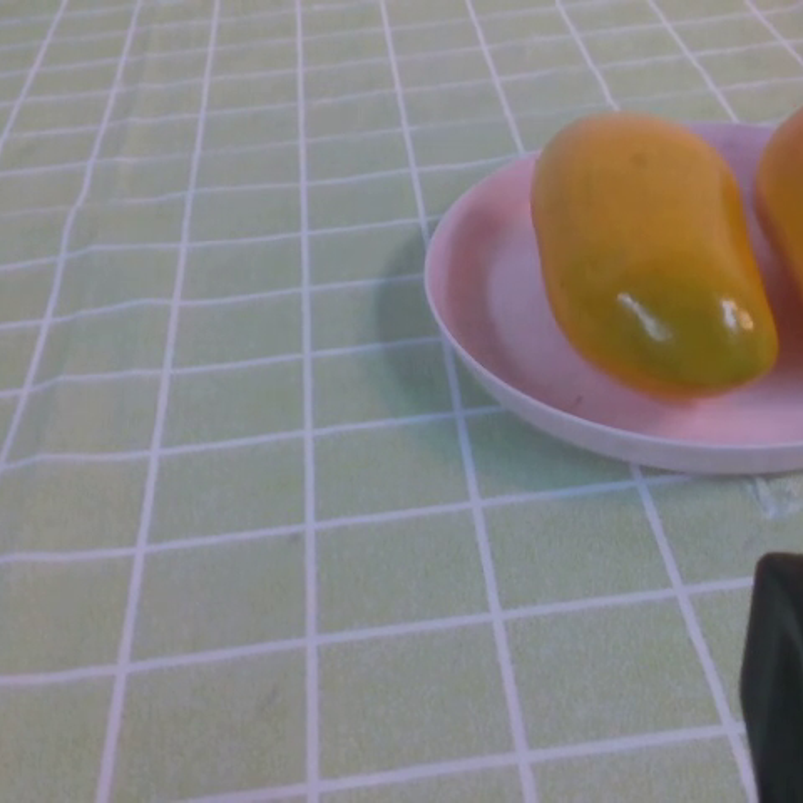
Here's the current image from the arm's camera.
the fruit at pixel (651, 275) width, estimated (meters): 0.061
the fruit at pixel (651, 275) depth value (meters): 0.282
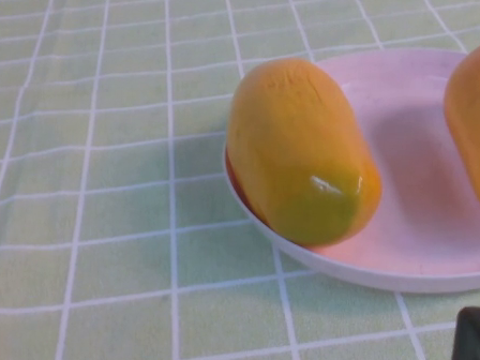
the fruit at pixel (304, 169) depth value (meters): 0.269
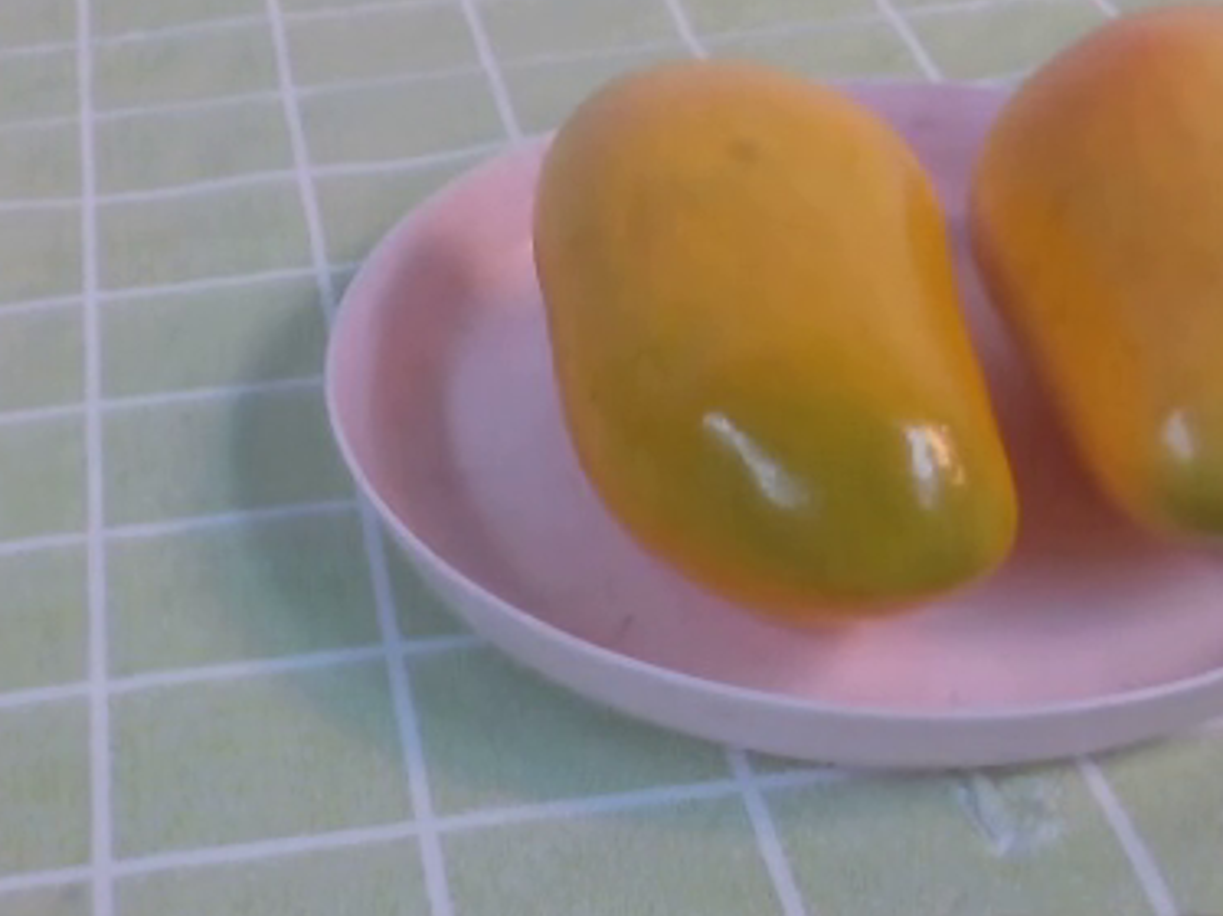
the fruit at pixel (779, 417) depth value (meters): 0.279
